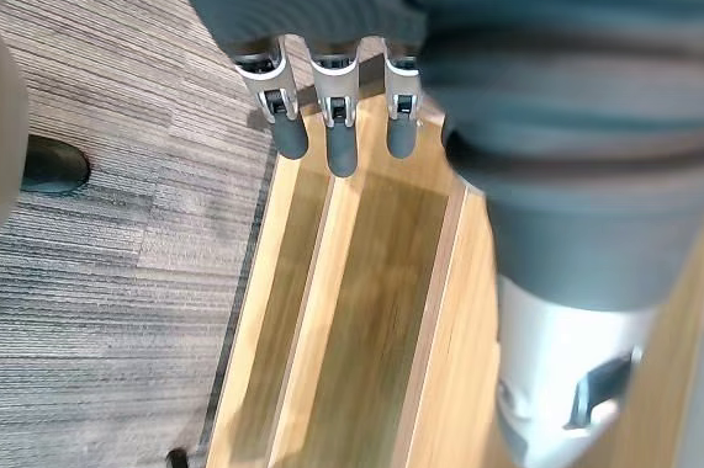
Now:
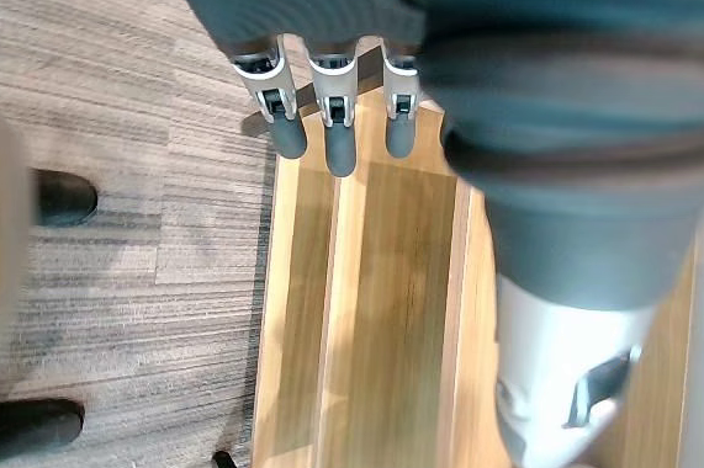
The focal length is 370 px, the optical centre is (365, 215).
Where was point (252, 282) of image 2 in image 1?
[236, 278]
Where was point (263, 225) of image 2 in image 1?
[256, 222]
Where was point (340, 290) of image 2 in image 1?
[316, 301]
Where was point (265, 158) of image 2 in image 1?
[268, 153]
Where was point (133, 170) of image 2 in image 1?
[131, 148]
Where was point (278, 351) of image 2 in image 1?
[250, 353]
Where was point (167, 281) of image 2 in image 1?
[149, 265]
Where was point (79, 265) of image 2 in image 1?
[62, 237]
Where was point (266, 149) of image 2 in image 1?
[270, 144]
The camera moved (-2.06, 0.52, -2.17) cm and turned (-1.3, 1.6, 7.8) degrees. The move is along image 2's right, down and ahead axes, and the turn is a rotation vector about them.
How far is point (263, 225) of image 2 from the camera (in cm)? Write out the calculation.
In image 1: (256, 222)
Lens distortion: small
Corrected for the turn = (256, 222) rotated by (1.3, -1.6, -7.8) degrees = (246, 229)
Parallax in x = 246 − 263 = -17 px
Pixels from centre = 246 − 365 = -119 px
Depth = (focal length × move right − pixels from centre × move ahead) ÷ parallax = (370 × (-2.06) − (-119) × (-2.17)) ÷ (-17) = (-762.2 − 258.23) ÷ (-17) = -1020.43 ÷ (-17) = 60.0 cm
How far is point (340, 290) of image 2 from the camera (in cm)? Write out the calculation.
In image 1: (316, 301)
Lens distortion: small
Corrected for the turn = (316, 301) rotated by (1.3, -1.6, -7.8) degrees = (317, 299)
Parallax in x = 317 − 340 = -23 px
Pixels from centre = 317 − 365 = -48 px
Depth = (focal length × move right − pixels from centre × move ahead) ÷ parallax = (370 × (-2.06) − (-48) × (-2.17)) ÷ (-23) = (-762.2 − 104.16) ÷ (-23) = -866.36 ÷ (-23) = 37.7 cm
